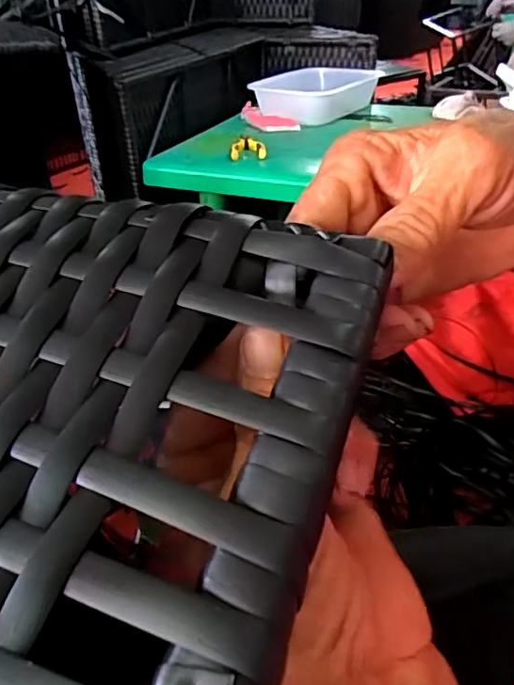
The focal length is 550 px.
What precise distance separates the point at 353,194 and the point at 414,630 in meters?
0.14

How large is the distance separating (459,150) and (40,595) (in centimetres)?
16.7

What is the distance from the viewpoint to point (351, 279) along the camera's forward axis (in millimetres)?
148

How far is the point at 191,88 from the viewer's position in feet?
3.96

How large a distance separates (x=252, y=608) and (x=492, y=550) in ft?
1.11

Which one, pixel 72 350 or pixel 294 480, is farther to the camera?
pixel 72 350

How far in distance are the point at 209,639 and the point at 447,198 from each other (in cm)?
14.5

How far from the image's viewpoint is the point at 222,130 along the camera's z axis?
3.914ft

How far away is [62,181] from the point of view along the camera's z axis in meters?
2.56

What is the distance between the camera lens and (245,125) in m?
1.23

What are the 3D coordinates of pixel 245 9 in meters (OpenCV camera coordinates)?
(-0.034, -0.915, 1.546)

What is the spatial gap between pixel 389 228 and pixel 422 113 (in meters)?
1.22

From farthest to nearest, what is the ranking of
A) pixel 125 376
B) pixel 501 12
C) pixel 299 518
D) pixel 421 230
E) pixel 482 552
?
1. pixel 501 12
2. pixel 482 552
3. pixel 421 230
4. pixel 125 376
5. pixel 299 518

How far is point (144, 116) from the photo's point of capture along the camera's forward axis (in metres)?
1.01

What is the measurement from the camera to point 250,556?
0.329 ft

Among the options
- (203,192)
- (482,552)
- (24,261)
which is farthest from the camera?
(203,192)

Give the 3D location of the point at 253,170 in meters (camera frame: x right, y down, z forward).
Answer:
(-0.006, -0.295, 0.958)

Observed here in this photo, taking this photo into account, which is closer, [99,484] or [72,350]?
[99,484]

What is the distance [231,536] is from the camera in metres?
0.10

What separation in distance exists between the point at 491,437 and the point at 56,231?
92.3cm

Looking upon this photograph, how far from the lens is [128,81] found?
93.5cm

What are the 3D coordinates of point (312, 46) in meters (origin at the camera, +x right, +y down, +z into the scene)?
(0.133, -0.719, 1.370)

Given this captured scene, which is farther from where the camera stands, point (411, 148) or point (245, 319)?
point (411, 148)
